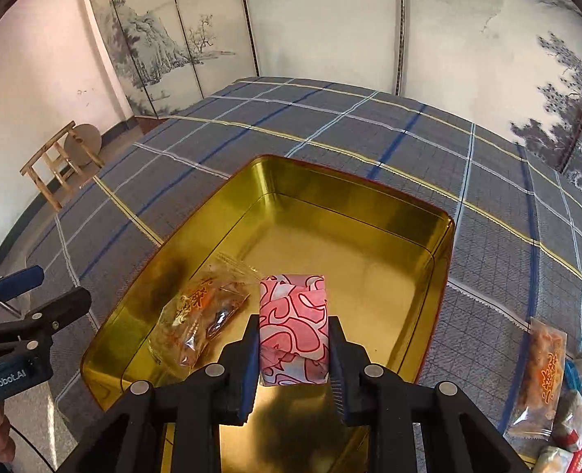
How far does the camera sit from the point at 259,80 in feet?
1.838

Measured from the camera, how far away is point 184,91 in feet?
3.732

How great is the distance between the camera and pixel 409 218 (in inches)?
7.17

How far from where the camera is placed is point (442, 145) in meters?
0.302

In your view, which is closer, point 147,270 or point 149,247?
point 147,270

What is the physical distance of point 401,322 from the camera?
0.160 metres

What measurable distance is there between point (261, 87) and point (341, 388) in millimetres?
603

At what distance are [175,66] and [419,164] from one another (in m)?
1.339

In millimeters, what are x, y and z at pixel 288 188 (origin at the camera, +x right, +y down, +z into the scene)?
(-2, -46, 234)

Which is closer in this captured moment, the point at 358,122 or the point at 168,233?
the point at 168,233

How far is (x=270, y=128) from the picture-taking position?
14.05 inches

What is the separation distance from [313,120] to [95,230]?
0.356 m

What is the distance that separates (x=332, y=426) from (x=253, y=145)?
1.073 feet

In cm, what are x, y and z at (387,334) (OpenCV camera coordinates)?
(6.8, 6.7, 15.7)

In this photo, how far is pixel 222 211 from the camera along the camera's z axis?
0.668 feet

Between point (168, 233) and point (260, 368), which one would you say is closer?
point (260, 368)

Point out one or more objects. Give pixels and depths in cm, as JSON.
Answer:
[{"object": "gold tin", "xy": [357, 210], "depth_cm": 21.2}, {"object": "pink-and-white wrapped snack", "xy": [294, 308], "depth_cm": 10.6}]

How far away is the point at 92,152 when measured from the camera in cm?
100.0
